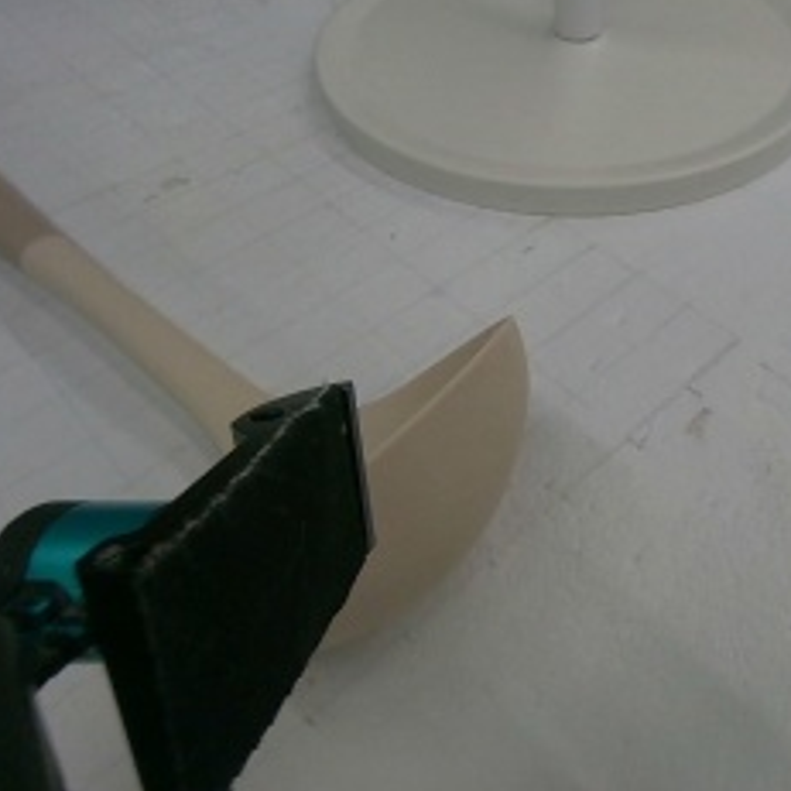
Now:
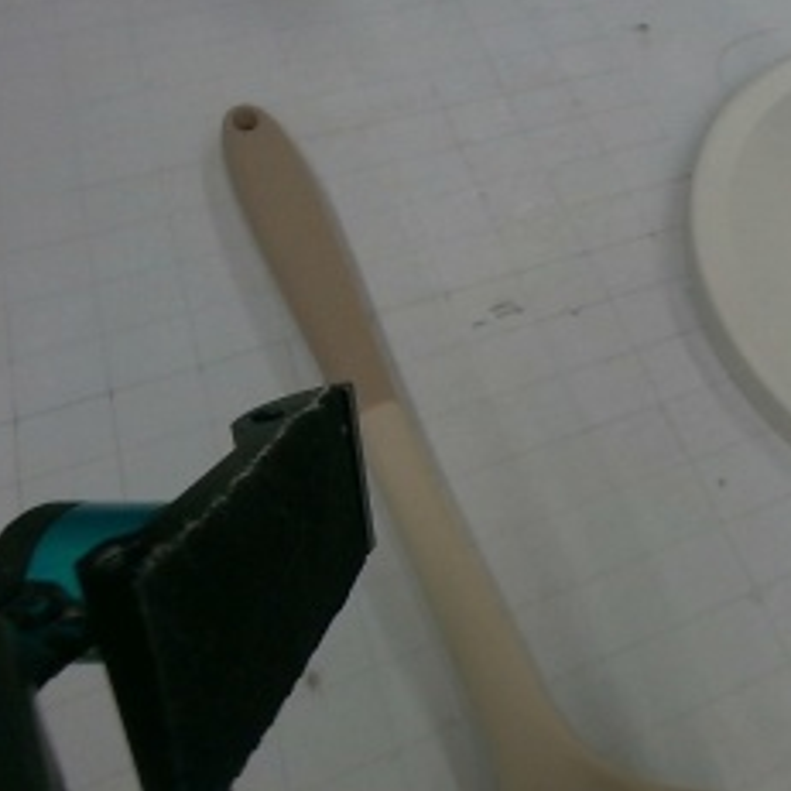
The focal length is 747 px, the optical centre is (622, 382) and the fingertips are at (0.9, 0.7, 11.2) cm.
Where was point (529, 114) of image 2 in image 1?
[166, 65]
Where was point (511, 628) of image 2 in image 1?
[223, 366]
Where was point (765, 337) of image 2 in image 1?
[400, 129]
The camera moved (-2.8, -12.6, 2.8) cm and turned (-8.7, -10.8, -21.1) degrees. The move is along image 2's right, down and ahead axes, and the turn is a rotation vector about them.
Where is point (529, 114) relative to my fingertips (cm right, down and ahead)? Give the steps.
Match in image 1: (166, 65)
Lens distortion: small
Corrected for the turn = (166, 65) rotated by (8.7, 10.8, 21.1) degrees = (468, -170)
Shift in y = -170 - 114 = -284 px
Pixels from centre = -170 - 382 = -552 px
Depth = (focal length * move down - pixels from centre * move ahead) / shift = (747 * (-12.6) - (-552) * 2.8) / (-284) = (-9412.2 - (-1545.6)) / (-284) = -7866.6 / (-284) = 27.7 cm
Right of the camera = (x - centre x) * depth / focal length = (529 - 622) * 27.7 / 747 = -3.4 cm
Down from the camera = (y - centre y) * depth / focal length = (114 - 382) * 27.7 / 747 = -9.9 cm
Offset = (right, down, depth) - fingertips = (-3.4, -9.9, 27.7) - (0.9, 0.7, 11.2) = (-4.3, -10.6, 16.5) cm
If I closed now, would that point be between the fingertips? no
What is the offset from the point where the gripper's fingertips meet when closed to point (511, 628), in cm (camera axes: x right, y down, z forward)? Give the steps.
Match in image 1: (223, 366)
Lens distortion: small
Corrected for the turn = (223, 366) rotated by (8.7, 10.8, 21.1) degrees = (429, 147)
Shift in y = 147 - 628 = -481 px
Pixels from centre = 147 - 382 = -235 px
Depth = (focal length * move down - pixels from centre * move ahead) / shift = (747 * (-12.6) - (-235) * 2.8) / (-481) = (-9412.2 - (-658)) / (-481) = -8754.2 / (-481) = 18.2 cm
Right of the camera = (x - centre x) * depth / focal length = (511 - 622) * 18.2 / 747 = -2.7 cm
Down from the camera = (y - centre y) * depth / focal length = (628 - 382) * 18.2 / 747 = 6.0 cm
Offset = (right, down, depth) - fingertips = (-2.7, 6.0, 18.2) - (0.9, 0.7, 11.2) = (-3.6, 5.3, 7.0) cm
If I closed now, would that point be between the fingertips? no
